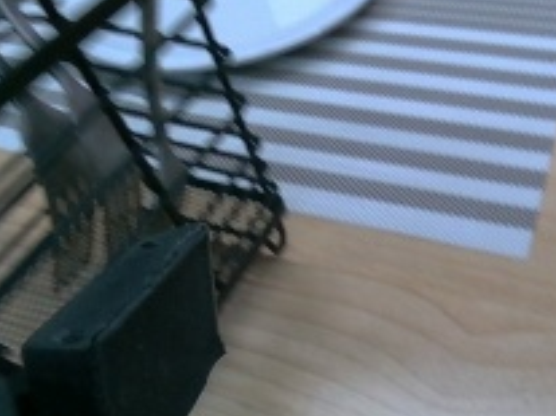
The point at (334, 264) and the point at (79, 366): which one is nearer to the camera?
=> the point at (79, 366)
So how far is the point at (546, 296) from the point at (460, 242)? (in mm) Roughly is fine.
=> around 39 millimetres
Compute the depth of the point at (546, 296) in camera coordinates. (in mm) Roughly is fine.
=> around 198 millimetres
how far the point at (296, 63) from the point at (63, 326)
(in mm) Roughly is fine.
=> around 274 millimetres
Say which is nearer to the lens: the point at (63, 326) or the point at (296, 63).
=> the point at (63, 326)
